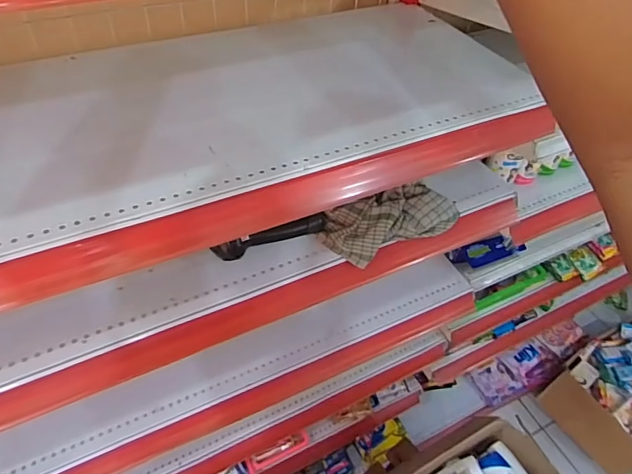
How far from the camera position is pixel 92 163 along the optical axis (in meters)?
0.468

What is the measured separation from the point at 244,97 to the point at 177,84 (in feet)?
0.290

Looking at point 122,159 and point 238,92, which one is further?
point 238,92

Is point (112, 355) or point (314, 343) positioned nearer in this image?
point (112, 355)

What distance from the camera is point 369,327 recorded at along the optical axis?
0.855 m

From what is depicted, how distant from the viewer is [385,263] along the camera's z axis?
64.5cm

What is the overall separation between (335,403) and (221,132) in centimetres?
80.8

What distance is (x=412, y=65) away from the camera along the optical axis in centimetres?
64.6

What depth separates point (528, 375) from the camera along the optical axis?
1.552m

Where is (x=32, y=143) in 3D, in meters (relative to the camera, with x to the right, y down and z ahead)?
(-0.296, -0.099, 0.478)

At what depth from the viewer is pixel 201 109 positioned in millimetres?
537

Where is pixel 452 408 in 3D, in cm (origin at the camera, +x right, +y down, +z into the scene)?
(43.5, 54.1, 157.2)

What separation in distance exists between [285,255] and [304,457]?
0.880m

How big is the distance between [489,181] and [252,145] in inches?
17.84

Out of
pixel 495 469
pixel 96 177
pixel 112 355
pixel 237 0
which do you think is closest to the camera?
pixel 96 177

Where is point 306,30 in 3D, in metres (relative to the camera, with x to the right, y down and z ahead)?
(-0.015, -0.331, 0.719)

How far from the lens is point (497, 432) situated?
1.018m

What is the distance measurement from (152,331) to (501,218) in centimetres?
52.8

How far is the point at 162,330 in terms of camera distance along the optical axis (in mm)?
566

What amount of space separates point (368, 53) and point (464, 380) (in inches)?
48.04

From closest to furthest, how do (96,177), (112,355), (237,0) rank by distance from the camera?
(96,177) < (112,355) < (237,0)

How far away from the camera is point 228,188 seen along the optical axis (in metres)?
0.455

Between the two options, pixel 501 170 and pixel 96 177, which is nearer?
pixel 96 177
